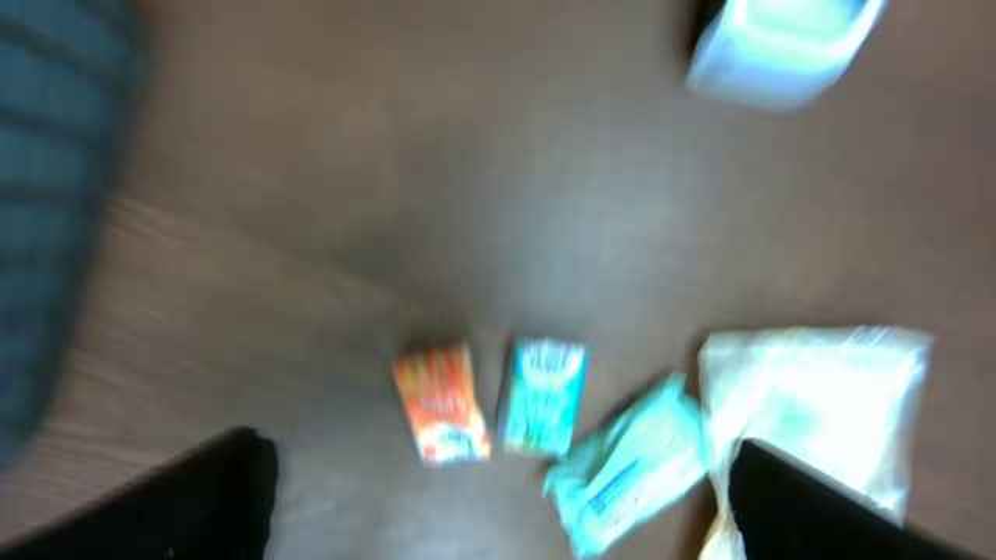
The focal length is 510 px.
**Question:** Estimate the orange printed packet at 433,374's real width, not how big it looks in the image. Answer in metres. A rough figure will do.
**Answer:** 0.05

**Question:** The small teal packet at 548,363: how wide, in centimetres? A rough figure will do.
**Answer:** 5

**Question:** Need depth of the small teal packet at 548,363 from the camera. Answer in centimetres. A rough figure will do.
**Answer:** 34

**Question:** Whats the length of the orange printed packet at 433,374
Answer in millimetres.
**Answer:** 76

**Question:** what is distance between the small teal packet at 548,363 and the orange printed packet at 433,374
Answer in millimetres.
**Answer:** 77

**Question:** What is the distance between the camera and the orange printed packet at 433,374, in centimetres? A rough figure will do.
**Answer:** 33

